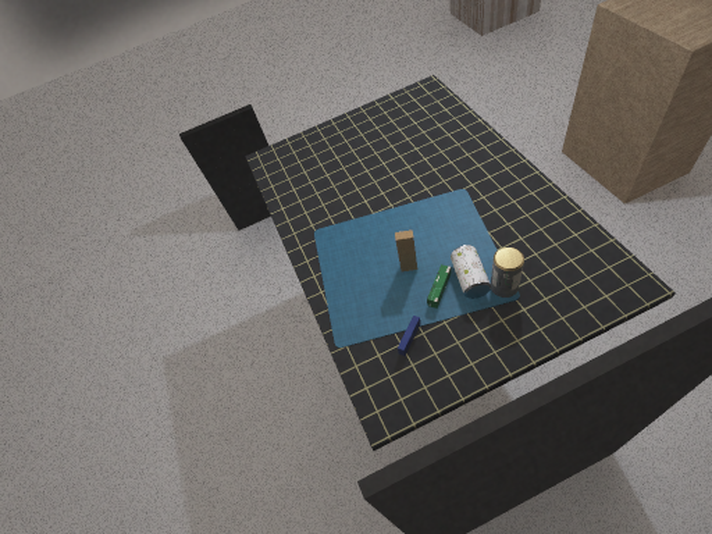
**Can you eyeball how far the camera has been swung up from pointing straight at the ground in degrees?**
37

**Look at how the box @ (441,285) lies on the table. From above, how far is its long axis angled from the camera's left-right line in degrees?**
65

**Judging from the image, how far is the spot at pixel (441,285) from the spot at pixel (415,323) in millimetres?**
120

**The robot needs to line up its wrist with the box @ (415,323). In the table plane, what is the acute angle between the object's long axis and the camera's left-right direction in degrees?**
62

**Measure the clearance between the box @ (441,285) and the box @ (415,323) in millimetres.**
51

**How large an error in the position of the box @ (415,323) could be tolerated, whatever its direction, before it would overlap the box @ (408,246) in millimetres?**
151

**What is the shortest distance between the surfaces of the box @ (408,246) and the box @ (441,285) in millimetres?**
61

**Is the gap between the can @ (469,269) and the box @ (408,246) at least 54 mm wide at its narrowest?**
yep

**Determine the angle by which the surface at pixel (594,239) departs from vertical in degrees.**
90

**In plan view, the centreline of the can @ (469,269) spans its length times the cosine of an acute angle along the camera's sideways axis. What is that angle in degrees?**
81

